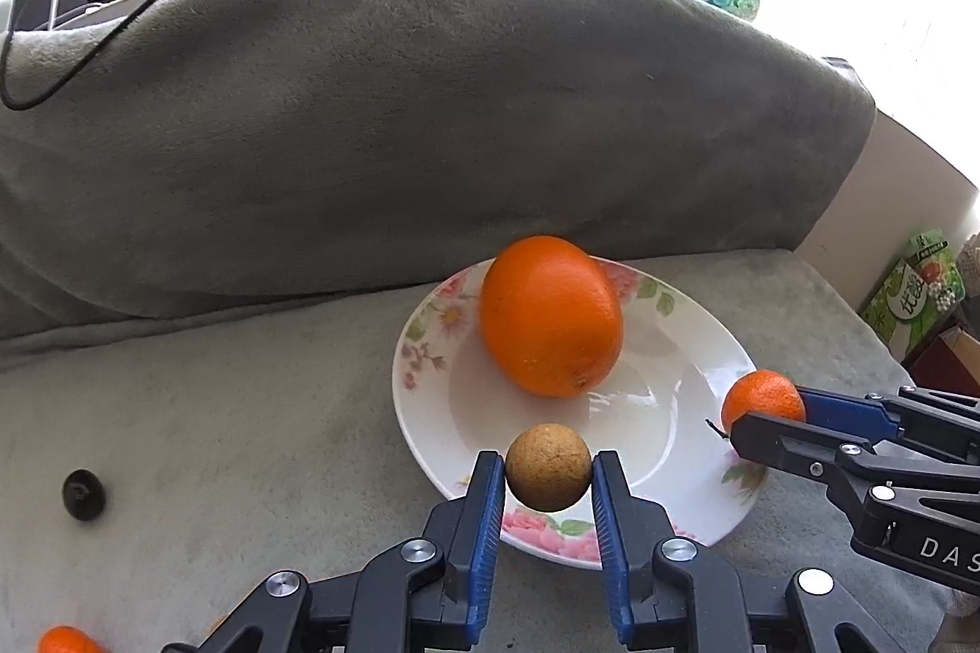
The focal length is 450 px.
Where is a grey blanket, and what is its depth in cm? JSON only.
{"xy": [342, 113], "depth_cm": 16.1}
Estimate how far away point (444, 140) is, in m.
0.201
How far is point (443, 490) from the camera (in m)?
0.148
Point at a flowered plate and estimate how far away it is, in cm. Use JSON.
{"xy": [673, 375], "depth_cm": 24.1}
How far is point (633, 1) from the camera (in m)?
0.181
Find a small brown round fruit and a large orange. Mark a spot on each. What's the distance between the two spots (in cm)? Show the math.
Small brown round fruit: pixel (547, 468), depth ≈ 11.1 cm
Large orange: pixel (550, 312), depth ≈ 18.4 cm
Gap in the image plane ≈ 4.5 cm
Depth gap = 18.4 - 11.1 = 7.3 cm
Distance = √(gap in the image plane² + depth gap²) = √(4.5² + 7.3²) = 8.6 cm
